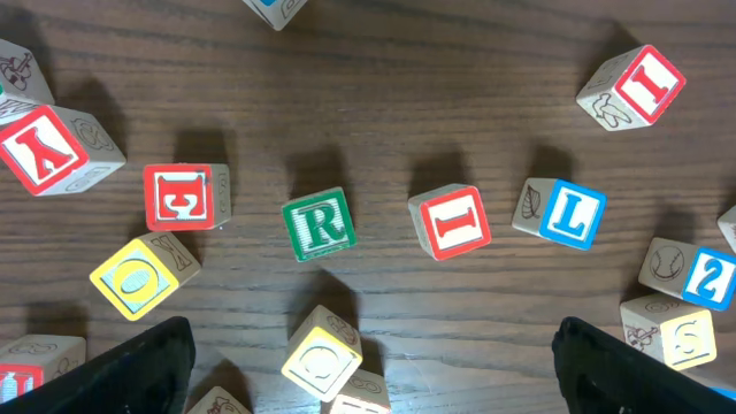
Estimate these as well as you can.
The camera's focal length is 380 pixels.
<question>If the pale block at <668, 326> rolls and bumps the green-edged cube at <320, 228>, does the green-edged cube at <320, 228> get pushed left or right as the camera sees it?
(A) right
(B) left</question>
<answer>B</answer>
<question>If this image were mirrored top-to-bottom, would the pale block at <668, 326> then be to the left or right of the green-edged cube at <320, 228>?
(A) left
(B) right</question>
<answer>B</answer>
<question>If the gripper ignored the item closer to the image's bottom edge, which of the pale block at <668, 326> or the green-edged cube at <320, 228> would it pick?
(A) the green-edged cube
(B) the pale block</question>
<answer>A</answer>
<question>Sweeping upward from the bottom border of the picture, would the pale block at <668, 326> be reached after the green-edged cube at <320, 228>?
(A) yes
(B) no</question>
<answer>B</answer>
